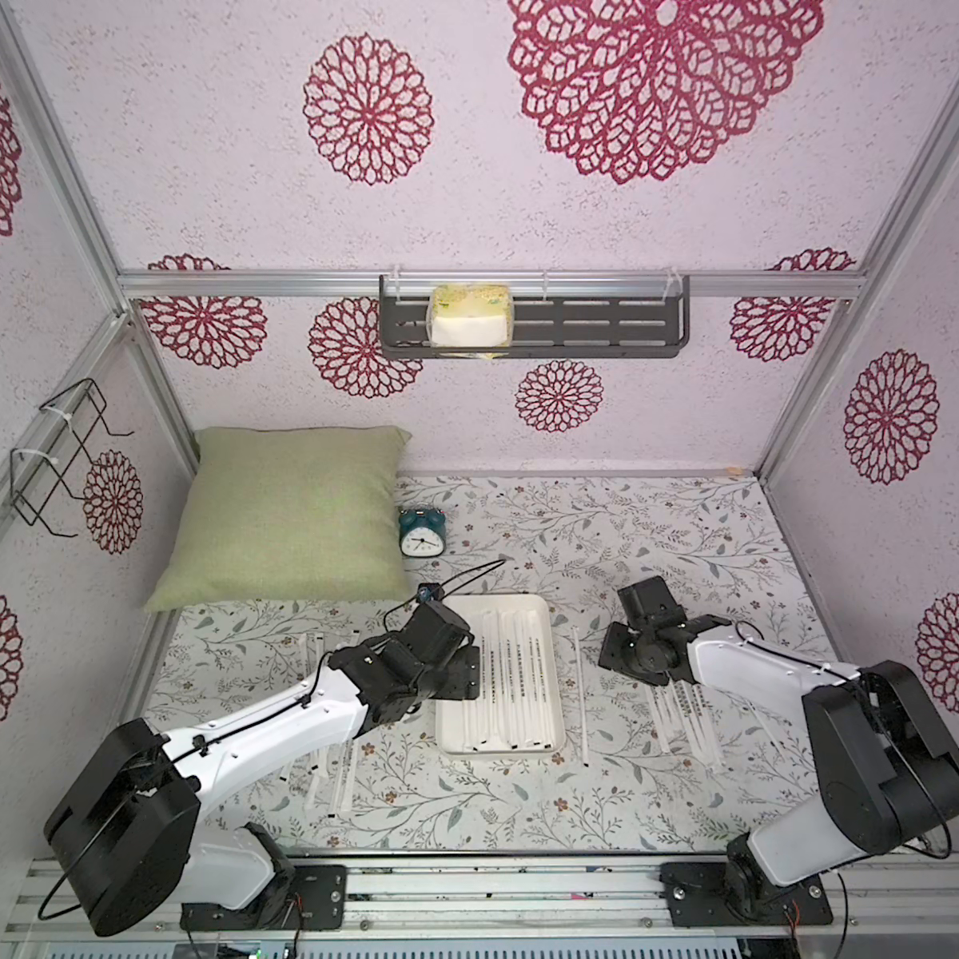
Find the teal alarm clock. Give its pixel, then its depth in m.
(423, 532), 1.069 m
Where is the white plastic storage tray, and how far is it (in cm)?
(518, 710), 91.4 cm
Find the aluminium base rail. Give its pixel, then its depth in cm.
(389, 900), 76.5 cm
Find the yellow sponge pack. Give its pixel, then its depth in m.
(466, 318), 0.921 m
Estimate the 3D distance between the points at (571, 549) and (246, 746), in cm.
76.5
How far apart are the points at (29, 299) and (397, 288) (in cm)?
50.1
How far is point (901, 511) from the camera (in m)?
0.92
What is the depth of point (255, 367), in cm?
108.8
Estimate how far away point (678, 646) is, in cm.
67.7
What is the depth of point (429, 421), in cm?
119.8
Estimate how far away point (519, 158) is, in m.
0.83
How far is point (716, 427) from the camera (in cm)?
121.4
